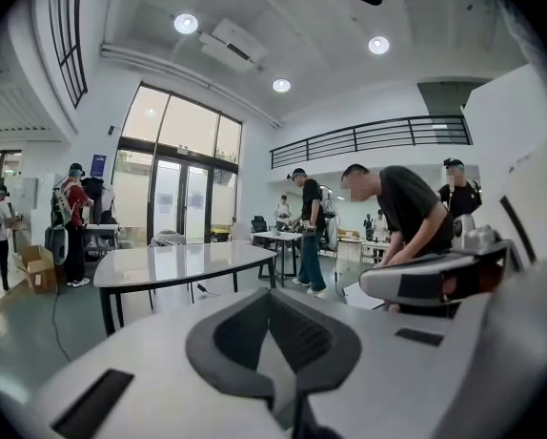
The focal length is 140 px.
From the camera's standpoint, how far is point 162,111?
2702mm

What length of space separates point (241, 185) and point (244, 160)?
0.89 m

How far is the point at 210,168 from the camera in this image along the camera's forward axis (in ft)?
13.14

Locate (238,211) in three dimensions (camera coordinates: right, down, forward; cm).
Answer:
(-115.2, -26.9, 466.5)

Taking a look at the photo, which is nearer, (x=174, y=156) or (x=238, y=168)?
(x=174, y=156)

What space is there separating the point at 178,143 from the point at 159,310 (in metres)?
3.96

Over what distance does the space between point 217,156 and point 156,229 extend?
2.83 m

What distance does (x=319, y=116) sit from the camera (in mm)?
4238

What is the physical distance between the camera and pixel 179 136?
320.1cm

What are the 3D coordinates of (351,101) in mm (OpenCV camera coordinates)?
(2513, -3729, 3524)

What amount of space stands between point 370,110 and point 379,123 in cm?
59.1

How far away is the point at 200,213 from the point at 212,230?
63.4cm

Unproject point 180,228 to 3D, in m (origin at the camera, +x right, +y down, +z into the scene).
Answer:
(-2.501, 0.248, 3.445)

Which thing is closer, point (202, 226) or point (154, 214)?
point (154, 214)

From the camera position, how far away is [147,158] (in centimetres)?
265.5

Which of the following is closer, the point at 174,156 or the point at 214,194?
the point at 174,156

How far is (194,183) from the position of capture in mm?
3697

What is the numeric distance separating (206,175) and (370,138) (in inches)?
189.49

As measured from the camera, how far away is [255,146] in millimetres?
4988

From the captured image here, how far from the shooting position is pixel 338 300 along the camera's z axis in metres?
1.65

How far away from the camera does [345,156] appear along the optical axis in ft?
11.87
